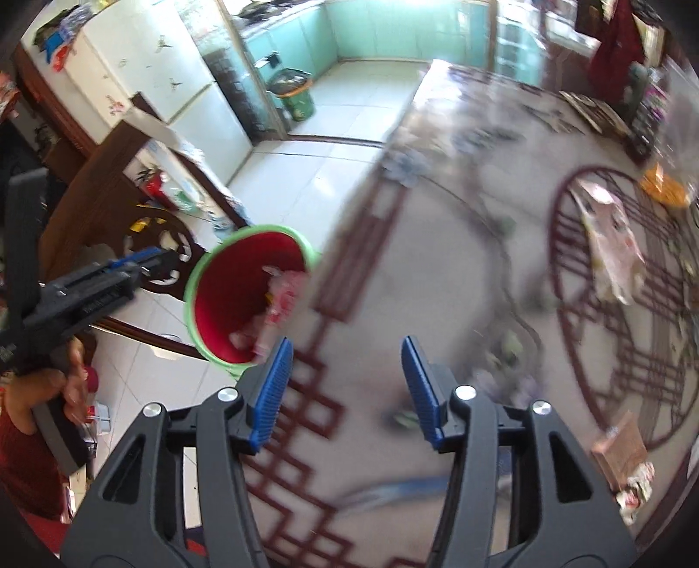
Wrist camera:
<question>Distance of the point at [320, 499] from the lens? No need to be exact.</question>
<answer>Its depth is about 185 mm.</answer>
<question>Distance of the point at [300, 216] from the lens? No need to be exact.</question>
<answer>Its depth is about 1299 mm.</answer>
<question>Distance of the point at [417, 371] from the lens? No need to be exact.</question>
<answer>Its depth is about 94 mm.</answer>
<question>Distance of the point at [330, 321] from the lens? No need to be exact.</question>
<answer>Its depth is about 259 mm.</answer>
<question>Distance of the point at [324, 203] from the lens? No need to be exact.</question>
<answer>Its depth is about 1302 mm.</answer>
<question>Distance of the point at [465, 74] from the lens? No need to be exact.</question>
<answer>Its depth is about 408 mm.</answer>
